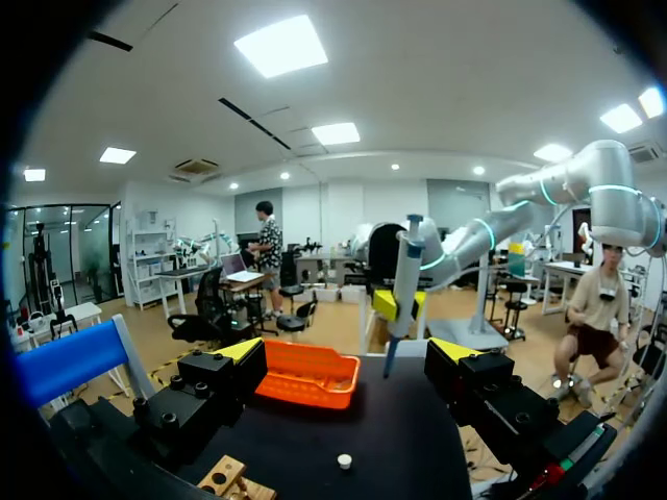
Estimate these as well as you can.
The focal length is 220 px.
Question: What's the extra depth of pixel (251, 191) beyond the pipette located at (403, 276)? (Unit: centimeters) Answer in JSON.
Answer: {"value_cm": 550}

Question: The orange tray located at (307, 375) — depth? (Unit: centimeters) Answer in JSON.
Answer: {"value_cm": 55}

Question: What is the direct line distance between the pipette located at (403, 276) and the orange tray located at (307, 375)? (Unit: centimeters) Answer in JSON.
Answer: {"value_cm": 47}

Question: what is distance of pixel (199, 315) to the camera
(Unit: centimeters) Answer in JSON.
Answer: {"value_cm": 133}

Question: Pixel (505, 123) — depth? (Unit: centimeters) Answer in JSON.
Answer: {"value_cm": 188}

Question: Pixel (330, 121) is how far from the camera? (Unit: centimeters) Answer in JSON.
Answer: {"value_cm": 244}

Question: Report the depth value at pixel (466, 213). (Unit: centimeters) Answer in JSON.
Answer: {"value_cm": 482}

